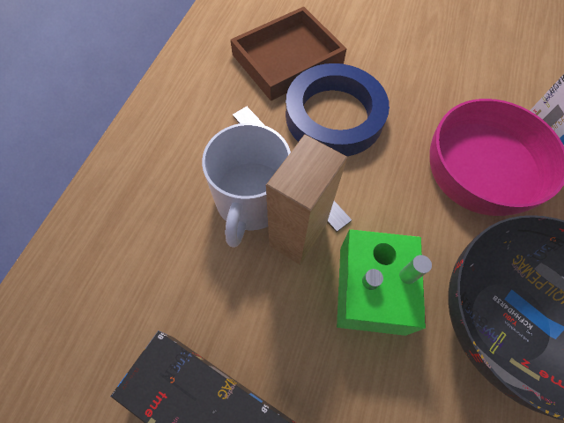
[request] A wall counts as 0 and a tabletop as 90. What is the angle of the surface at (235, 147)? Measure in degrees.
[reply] 0 degrees
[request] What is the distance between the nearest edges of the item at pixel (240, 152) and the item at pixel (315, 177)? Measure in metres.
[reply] 0.007 metres
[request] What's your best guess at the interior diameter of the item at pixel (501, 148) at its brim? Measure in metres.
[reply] 0.121 metres
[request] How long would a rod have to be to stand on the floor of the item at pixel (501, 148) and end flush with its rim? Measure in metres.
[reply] 0.032 metres
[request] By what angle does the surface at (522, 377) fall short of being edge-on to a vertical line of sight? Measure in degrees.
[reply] 51 degrees
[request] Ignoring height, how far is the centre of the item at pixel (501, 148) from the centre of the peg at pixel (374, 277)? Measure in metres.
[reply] 0.199 metres
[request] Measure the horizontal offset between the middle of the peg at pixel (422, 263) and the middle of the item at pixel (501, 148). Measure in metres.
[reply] 0.175 metres
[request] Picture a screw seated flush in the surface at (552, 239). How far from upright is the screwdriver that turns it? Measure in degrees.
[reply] 72 degrees
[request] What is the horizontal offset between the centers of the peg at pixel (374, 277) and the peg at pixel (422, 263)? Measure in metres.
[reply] 0.031 metres
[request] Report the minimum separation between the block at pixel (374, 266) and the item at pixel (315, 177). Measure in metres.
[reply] 0.023 metres
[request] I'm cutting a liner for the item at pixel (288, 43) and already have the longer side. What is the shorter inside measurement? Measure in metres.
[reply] 0.077 metres
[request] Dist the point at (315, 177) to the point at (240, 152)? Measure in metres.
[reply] 0.140 metres
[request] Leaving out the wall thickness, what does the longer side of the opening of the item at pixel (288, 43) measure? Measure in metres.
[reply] 0.097 metres
